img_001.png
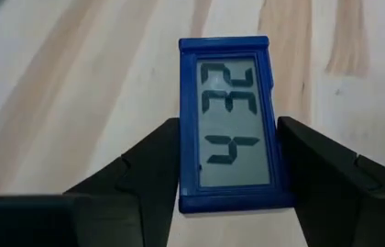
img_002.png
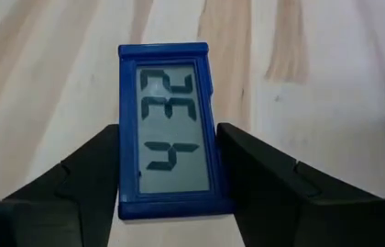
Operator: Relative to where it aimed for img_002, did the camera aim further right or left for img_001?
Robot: left
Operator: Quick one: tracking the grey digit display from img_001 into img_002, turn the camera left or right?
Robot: left
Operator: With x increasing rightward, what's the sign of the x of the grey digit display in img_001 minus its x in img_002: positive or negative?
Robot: positive
